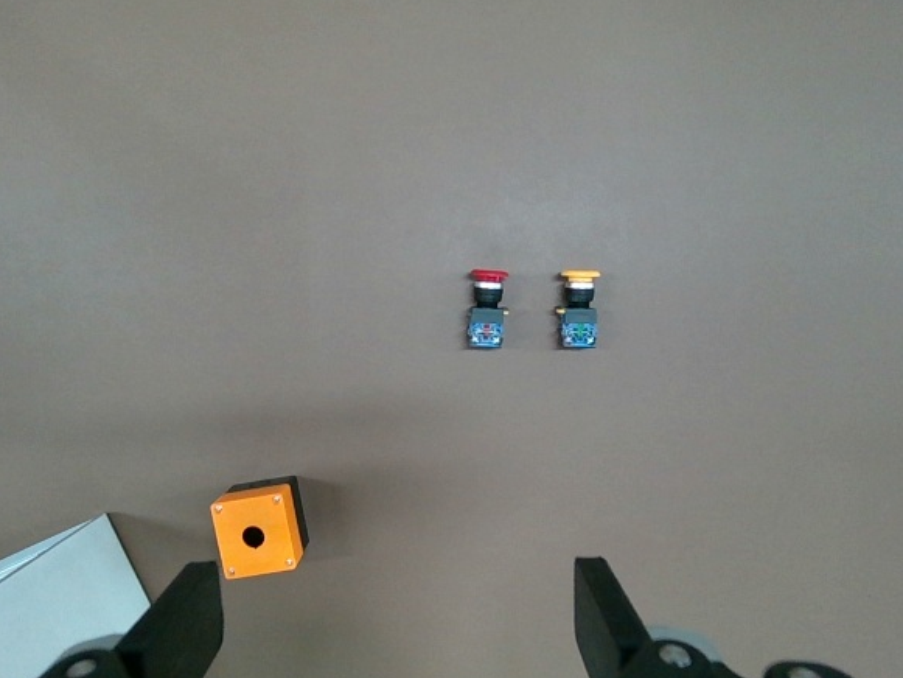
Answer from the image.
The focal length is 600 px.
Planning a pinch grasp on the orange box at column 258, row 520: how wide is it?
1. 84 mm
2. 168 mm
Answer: 1.
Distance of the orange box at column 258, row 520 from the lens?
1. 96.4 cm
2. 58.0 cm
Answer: 2.
